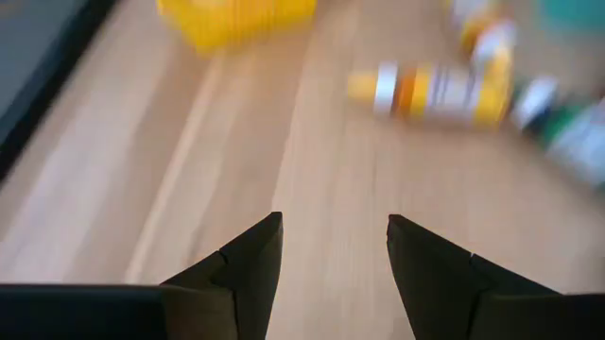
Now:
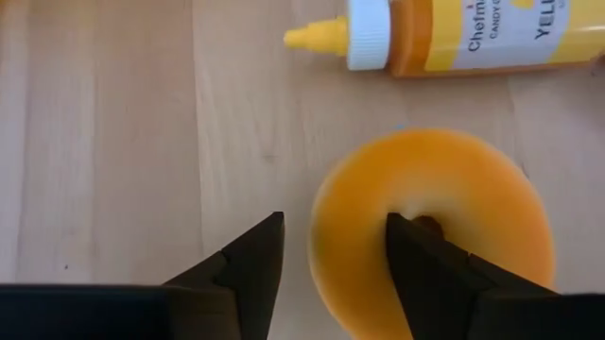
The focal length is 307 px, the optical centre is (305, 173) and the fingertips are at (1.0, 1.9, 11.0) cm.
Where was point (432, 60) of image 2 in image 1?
[412, 112]
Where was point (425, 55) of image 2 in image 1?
[409, 109]
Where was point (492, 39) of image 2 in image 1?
[441, 105]
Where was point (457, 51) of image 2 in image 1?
[424, 109]
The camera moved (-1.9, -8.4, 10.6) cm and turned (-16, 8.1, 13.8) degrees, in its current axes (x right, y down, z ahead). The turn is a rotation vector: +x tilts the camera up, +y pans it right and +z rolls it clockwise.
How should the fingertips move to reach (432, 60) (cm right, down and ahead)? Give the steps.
Match in image 1: (412, 112)
Lens distortion: small
With the camera's turn undone = (412, 112) rotated by (16, -8.1, -13.8) degrees = (345, -2)
Disparity in x = 345 - 432 = -87 px
Pixels from centre = 345 - 305 = 40 px
Depth = (focal length * move right - pixels from centre * move ahead) / disparity = (307 * (-1.9) - 40 * 10.6) / (-87) = (-583.3 - 424) / (-87) = -1007.3 / (-87) = 11.6 cm
Right of the camera = (x - centre x) * depth / focal length = (432 - 305) * 11.6 / 307 = 4.8 cm
Down from the camera = (y - centre y) * depth / focal length = (60 - 173) * 11.6 / 307 = -4.3 cm
From the fingertips = (right, down, depth) - fingertips = (4.8, -4.3, 11.6) - (1.0, 1.9, 11.0) = (3.8, -6.2, 0.6) cm
Is that point where the fingertips would close? no
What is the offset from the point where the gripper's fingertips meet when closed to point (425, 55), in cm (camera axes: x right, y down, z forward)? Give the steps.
Match in image 1: (409, 109)
Lens distortion: small
With the camera's turn undone = (409, 109) rotated by (16, -8.1, -13.8) degrees = (341, -4)
Disparity in x = 341 - 425 = -84 px
Pixels from centre = 341 - 305 = 36 px
Depth = (focal length * move right - pixels from centre * move ahead) / disparity = (307 * (-1.9) - 36 * 10.6) / (-84) = (-583.3 - 381.6) / (-84) = -964.9 / (-84) = 11.5 cm
Right of the camera = (x - centre x) * depth / focal length = (425 - 305) * 11.5 / 307 = 4.5 cm
Down from the camera = (y - centre y) * depth / focal length = (55 - 173) * 11.5 / 307 = -4.4 cm
From the fingertips = (right, down, depth) - fingertips = (4.5, -4.4, 11.5) - (1.0, 1.9, 11.0) = (3.5, -6.3, 0.5) cm
Is that point where the fingertips would close? no
